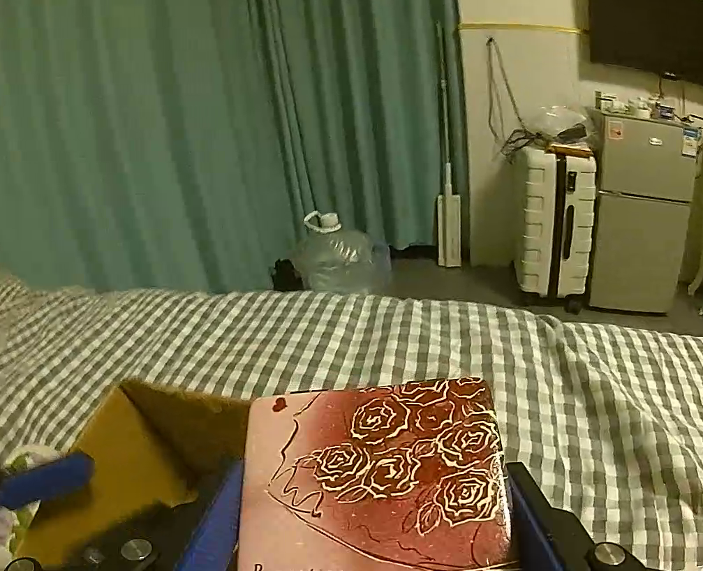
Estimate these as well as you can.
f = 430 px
open cardboard box position in the image	(134,449)
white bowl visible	nope
depth at the point at (456,199)	201.9 cm
